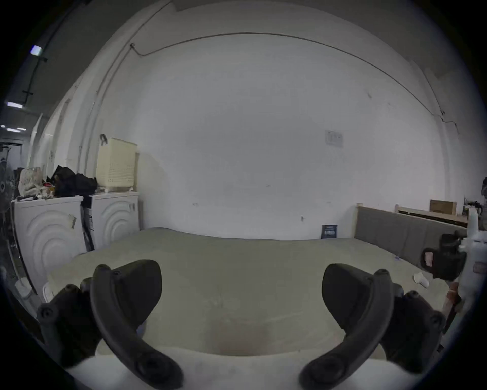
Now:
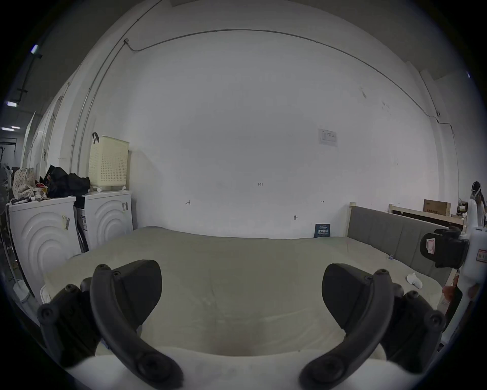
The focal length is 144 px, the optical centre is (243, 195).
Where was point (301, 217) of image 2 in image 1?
[308, 219]
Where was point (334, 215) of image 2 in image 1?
[341, 216]
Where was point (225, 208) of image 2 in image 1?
[231, 209]
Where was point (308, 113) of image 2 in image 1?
[313, 115]
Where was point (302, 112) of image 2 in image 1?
[307, 113]
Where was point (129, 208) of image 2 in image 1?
[136, 209]
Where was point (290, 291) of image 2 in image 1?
[297, 291]
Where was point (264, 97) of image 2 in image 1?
[269, 99]
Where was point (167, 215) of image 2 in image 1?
[174, 216]
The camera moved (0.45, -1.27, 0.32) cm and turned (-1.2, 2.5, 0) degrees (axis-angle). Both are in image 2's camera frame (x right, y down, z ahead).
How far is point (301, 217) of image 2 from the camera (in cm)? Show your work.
Same point in image 1: (308, 219)
Lens distortion: small
Corrected for the turn = (308, 219) rotated by (1.2, -2.5, 0) degrees = (300, 215)
Disparity in y = 215 - 217 = -2 px, too small to triangulate
Estimated depth ≈ 126.7 cm
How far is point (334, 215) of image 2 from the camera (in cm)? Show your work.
Same point in image 1: (341, 216)
Lens distortion: too large to triangulate
Estimated depth ≈ 126.4 cm
